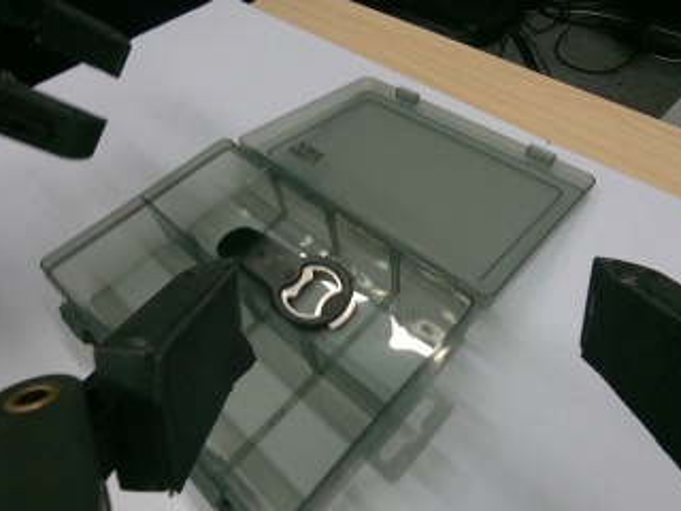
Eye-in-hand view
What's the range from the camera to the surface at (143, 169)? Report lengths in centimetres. About 36.0 cm from the camera.
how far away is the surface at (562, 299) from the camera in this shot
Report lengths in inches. Roughly 9.8 in from the viewpoint.
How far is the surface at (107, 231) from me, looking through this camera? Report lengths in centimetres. 27.7 cm.
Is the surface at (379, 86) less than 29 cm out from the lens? No.
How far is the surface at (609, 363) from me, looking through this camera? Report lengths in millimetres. Roughly 85 mm.
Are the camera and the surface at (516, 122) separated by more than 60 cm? No.
